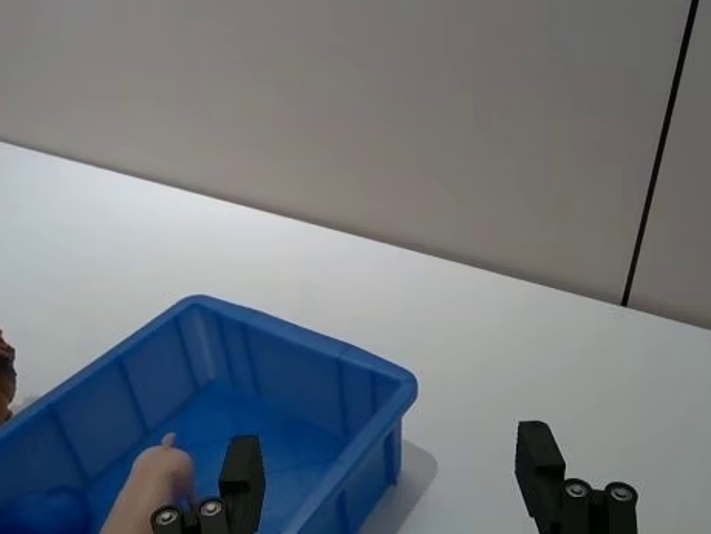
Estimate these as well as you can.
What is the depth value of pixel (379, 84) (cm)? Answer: 53
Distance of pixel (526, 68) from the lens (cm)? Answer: 46
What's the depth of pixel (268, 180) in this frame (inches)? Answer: 26
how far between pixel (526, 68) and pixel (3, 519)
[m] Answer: 0.44
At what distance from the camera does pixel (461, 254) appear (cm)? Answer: 57
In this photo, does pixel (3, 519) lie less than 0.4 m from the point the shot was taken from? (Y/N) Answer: Y.
